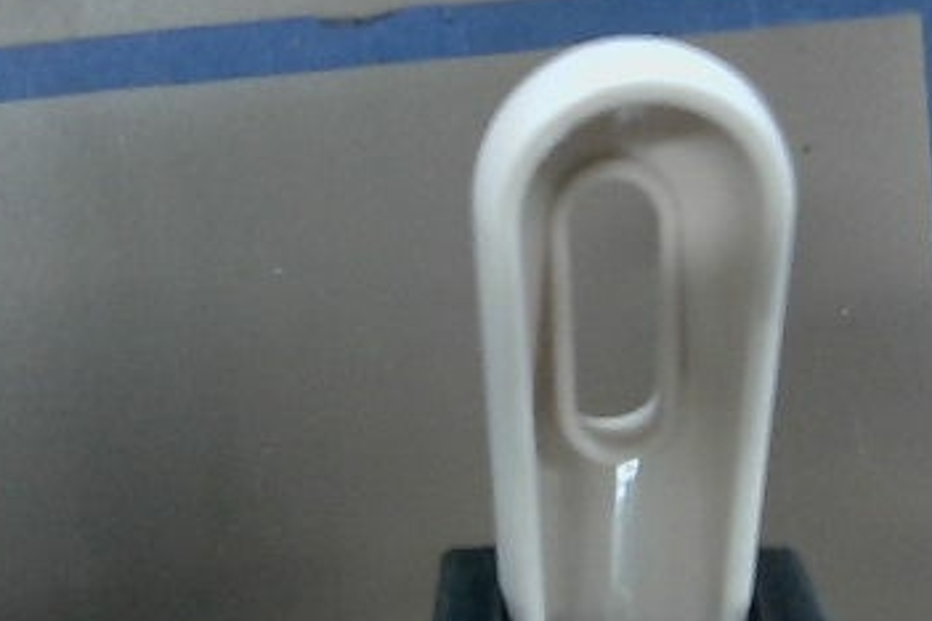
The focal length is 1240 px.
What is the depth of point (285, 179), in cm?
23.1
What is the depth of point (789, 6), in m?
0.23
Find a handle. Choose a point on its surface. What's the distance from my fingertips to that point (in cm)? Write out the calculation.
Where the fingertips would meet: pixel (626, 602), depth ≈ 15.9 cm
Handle: pixel (630, 505), depth ≈ 15.8 cm
Forward = object depth - fingertip depth = 15.8 - 15.9 = -0.1 cm
Right of the fingertips ≈ 0.1 cm
Down from the fingertips ≈ -1.3 cm
Distance = sqrt(forward^2 + right^2 + down^2) = sqrt((-0.1)^2 + 0.1^2 + (-1.3)^2) = 1.3 cm
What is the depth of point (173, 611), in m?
0.24
